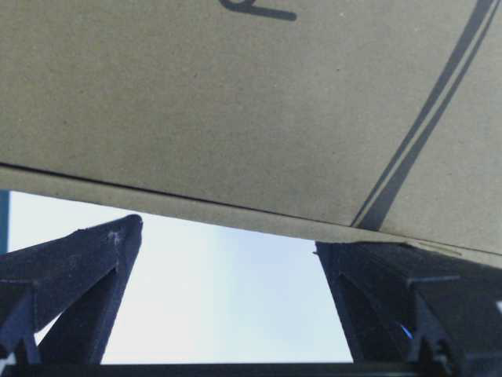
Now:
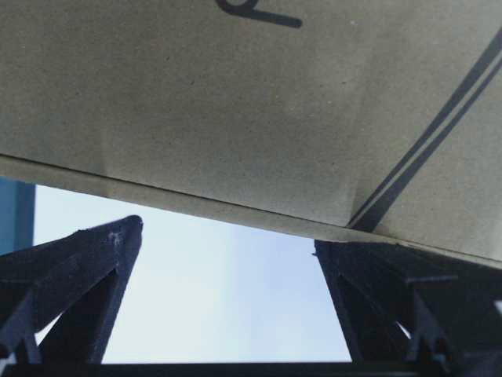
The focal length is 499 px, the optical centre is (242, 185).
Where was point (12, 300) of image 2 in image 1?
on the gripper
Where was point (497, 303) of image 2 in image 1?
on the gripper
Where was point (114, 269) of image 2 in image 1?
on the gripper
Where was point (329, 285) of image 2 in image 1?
on the gripper
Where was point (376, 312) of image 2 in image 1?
on the gripper
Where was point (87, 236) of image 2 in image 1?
on the gripper
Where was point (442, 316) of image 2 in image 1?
on the gripper
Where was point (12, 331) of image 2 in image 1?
on the gripper
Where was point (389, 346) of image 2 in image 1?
on the gripper
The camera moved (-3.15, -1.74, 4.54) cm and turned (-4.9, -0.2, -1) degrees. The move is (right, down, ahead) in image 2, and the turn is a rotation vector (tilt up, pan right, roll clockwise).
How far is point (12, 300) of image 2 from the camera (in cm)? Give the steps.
Same point in image 1: it moves with the camera, so can't triangulate
Depth by eye ≈ 9.0 cm
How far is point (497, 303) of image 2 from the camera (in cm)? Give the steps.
Same point in image 1: it moves with the camera, so can't triangulate
Depth by eye ≈ 8.8 cm
